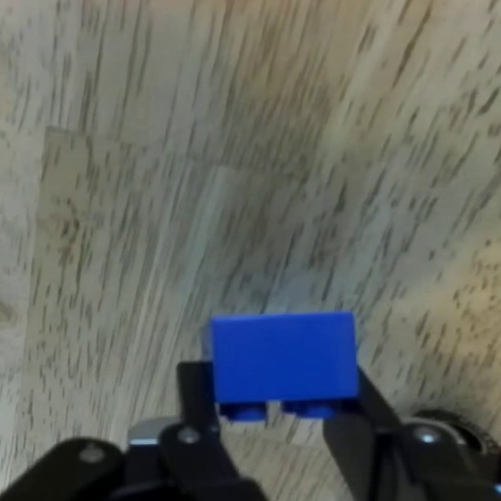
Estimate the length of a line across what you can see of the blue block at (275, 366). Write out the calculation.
Actual span ≈ 3.2 cm
Edges: (213, 369), (356, 363)
Apparent span = √((356 − 213)² + (369 − 363)²) = 143 px
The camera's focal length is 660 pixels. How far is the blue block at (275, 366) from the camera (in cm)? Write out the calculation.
Distance = focal length × actual span ÷ apparent span = 660 × 3.2 ÷ 143 = 14.8 cm
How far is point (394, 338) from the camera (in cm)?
18.2
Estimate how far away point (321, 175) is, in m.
0.16
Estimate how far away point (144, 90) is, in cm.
14.9
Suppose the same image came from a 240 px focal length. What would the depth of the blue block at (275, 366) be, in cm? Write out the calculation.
Distance = focal length × actual span ÷ apparent span = 240 × 3.2 ÷ 143 = 5.4 cm
